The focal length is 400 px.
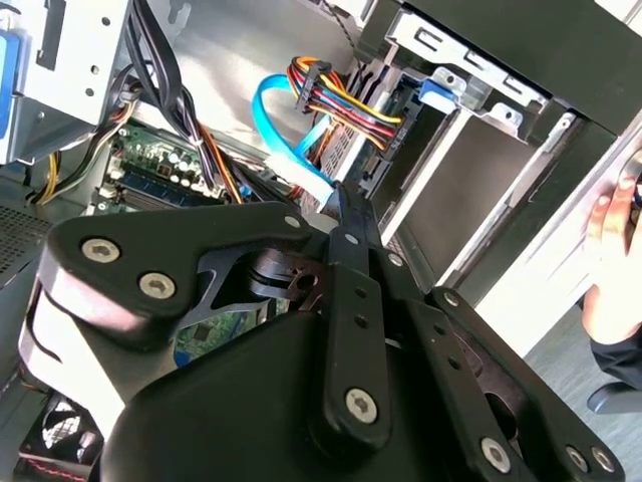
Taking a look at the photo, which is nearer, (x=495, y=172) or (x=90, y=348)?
(x=90, y=348)

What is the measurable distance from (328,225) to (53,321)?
8.5cm

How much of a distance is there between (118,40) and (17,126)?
0.067 meters

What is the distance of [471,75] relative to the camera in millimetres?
186

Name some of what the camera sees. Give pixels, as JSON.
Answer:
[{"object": "light-blue flat cable", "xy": [267, 128]}]

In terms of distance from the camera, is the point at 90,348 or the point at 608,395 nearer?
the point at 90,348

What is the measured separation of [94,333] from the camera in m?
0.069

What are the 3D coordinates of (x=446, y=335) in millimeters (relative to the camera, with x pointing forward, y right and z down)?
(93, 30, 23)

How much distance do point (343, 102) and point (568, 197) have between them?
123 millimetres

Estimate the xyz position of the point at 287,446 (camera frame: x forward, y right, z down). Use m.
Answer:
(0.060, -0.005, 0.032)

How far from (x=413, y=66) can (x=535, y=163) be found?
0.077 meters

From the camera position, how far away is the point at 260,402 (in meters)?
0.065

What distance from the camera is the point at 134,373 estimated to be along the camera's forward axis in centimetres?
6.6

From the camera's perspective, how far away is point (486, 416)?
73mm

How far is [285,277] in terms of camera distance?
11.3cm

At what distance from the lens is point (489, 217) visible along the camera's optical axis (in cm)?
20.9

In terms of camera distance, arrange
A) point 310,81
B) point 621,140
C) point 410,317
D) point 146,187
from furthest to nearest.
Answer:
point 621,140 → point 146,187 → point 310,81 → point 410,317

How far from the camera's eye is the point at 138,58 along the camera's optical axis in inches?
8.48
